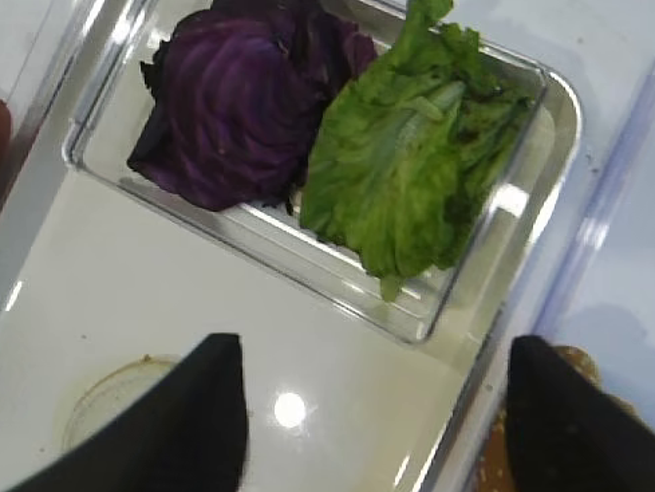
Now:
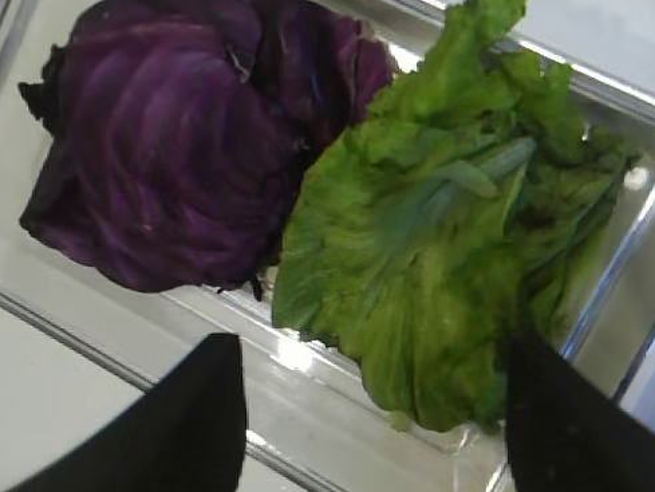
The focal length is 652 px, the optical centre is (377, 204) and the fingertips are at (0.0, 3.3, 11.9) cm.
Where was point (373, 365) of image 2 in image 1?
[368, 247]
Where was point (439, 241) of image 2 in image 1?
[409, 157]
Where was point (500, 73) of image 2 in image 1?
[440, 41]
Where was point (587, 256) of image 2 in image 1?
[500, 161]
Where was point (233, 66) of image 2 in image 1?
[279, 47]
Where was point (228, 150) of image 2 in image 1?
[276, 99]
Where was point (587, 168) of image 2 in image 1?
[496, 100]
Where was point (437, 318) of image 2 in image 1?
[409, 206]
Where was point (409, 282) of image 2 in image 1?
[391, 187]
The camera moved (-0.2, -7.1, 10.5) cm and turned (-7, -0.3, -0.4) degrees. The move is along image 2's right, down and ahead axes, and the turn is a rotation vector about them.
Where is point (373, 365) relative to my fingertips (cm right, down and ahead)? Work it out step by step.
In image 1: (368, 247)
Lens distortion: small
Corrected for the turn = (368, 247) rotated by (7, 0.3, 0.4) degrees = (371, 167)
Parallax in y = 167 − 365 = -198 px
Pixels from centre = 167 − 204 = -37 px
Depth = (focal length × move down − pixels from centre × move ahead) / parallax = (652 × (-7.1) − (-37) × 10.5) / (-198) = (-4629.2 − (-388.5)) / (-198) = -4240.7 / (-198) = 21.4 cm
Right of the camera = (x − centre x) × depth / focal length = (373 − 377) × 21.4 / 652 = -0.1 cm
Down from the camera = (y − centre y) × depth / focal length = (365 − 204) × 21.4 / 652 = 5.3 cm
From the fingertips = (right, down, depth) − fingertips = (-0.1, 5.3, 21.4) − (0.0, 3.3, 11.9) = (-0.1, 2.0, 9.5) cm
Would closing now pinch that exact spot? no
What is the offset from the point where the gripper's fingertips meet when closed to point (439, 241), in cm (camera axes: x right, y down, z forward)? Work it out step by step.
In image 1: (409, 157)
Lens distortion: small
Corrected for the turn = (409, 157) rotated by (7, 0.3, 0.4) degrees = (414, 76)
Parallax in y = 76 − 241 = -165 px
Pixels from centre = 76 − 204 = -128 px
Depth = (focal length × move down − pixels from centre × move ahead) / parallax = (652 × (-7.1) − (-128) × 10.5) / (-165) = (-4629.2 − (-1344)) / (-165) = -3285.2 / (-165) = 19.9 cm
Right of the camera = (x − centre x) × depth / focal length = (439 − 377) × 19.9 / 652 = 1.9 cm
Down from the camera = (y − centre y) × depth / focal length = (241 − 204) × 19.9 / 652 = 1.1 cm
From the fingertips = (right, down, depth) − fingertips = (1.9, 1.1, 19.9) − (0.0, 3.3, 11.9) = (1.9, -2.2, 8.0) cm
Would closing now pinch that exact spot? no
